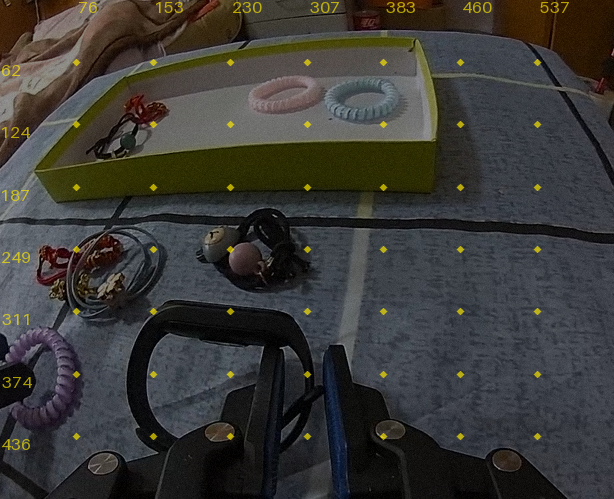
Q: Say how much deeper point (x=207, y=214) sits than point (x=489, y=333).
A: 2.8 in
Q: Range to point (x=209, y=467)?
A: 2.6 in
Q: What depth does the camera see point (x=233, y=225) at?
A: 7.7 in
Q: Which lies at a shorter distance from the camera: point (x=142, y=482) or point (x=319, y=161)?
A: point (x=142, y=482)
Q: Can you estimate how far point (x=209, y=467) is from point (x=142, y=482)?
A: 0.6 in
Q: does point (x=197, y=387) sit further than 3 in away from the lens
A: yep
